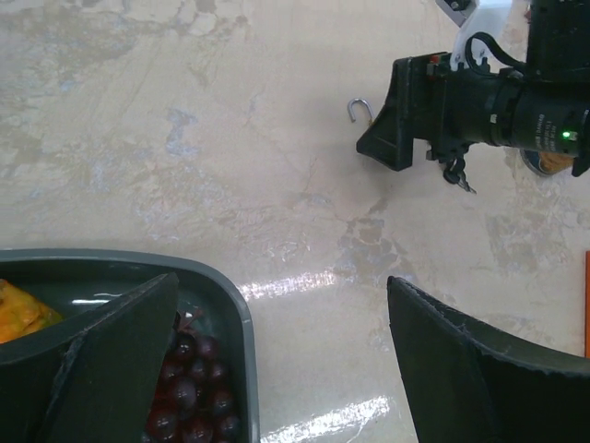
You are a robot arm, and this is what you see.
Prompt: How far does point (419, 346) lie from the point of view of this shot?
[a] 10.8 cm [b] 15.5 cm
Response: [a]

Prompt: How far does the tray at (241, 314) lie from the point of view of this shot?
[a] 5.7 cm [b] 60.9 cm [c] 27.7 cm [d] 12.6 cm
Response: [c]

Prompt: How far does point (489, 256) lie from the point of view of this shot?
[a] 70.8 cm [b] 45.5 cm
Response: [b]

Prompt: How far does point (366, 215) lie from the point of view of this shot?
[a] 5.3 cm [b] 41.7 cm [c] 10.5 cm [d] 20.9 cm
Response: [b]

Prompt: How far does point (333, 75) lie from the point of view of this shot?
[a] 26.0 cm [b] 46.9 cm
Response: [b]

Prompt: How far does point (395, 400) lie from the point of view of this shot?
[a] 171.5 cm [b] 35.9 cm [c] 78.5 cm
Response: [b]

